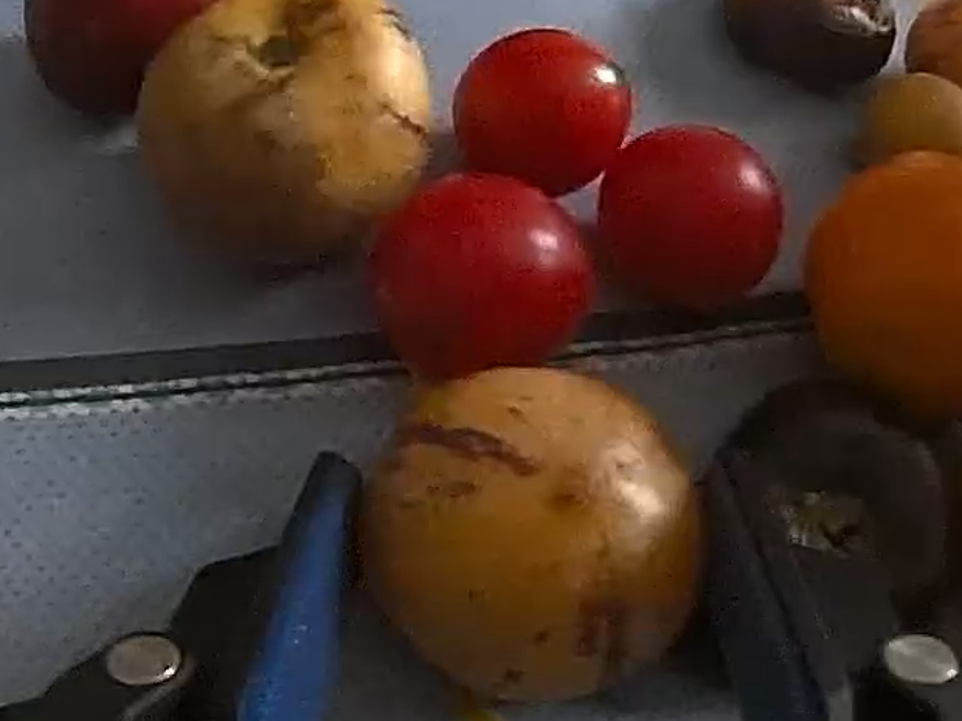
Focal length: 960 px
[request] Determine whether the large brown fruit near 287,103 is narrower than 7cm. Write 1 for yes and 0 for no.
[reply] 1
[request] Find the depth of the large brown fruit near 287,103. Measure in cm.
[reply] 13.2cm
